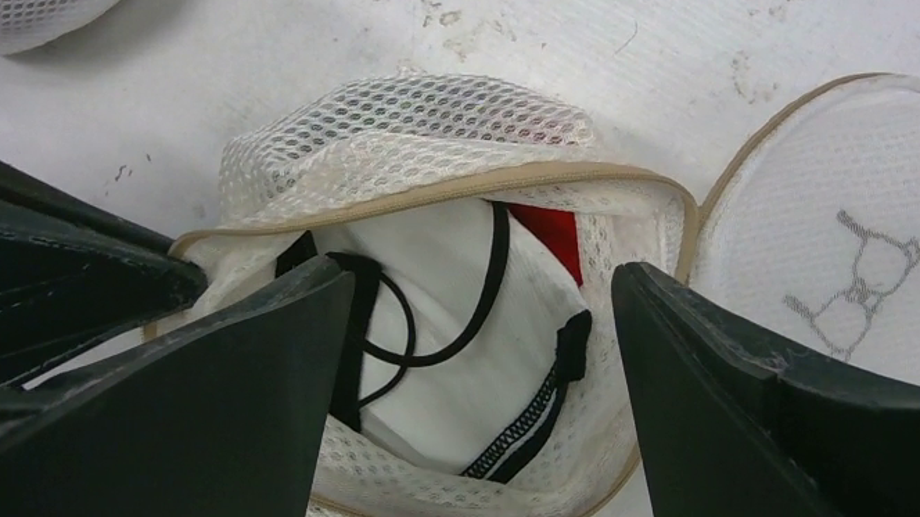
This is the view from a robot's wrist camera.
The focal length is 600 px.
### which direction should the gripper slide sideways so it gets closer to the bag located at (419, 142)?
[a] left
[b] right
[a]

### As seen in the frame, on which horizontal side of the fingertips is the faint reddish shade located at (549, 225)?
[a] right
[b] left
[a]

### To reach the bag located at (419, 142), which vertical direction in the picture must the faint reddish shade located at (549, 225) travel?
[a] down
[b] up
[b]

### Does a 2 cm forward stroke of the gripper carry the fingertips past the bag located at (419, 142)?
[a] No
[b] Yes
[a]

